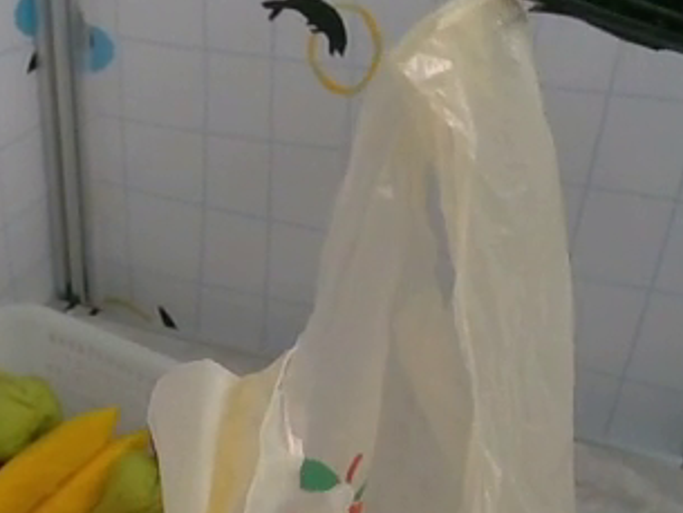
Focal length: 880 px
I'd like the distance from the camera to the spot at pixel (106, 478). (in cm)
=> 62.1 cm.
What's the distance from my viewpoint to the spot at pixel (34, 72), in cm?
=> 85.4 cm.
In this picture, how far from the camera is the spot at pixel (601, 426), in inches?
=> 35.0 in.
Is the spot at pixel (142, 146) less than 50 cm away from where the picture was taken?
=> No.
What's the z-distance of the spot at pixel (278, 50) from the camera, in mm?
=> 817 mm.
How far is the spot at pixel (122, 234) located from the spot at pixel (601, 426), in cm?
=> 52.7 cm.
